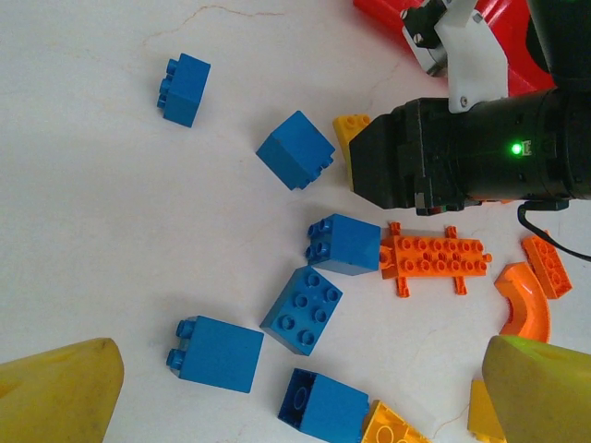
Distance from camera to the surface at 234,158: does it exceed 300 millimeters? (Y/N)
N
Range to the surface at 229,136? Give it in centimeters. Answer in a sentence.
The depth of the surface at 229,136 is 25.8 centimeters.
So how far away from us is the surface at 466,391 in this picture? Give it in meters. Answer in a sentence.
The camera is separated from the surface at 466,391 by 0.290 meters.
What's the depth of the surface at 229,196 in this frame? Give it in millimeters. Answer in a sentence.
Measured from the camera, the surface at 229,196 is 246 millimeters away.
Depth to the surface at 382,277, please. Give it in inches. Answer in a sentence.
The distance between the lens and the surface at 382,277 is 11.1 inches.
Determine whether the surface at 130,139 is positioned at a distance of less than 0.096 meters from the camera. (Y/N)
N
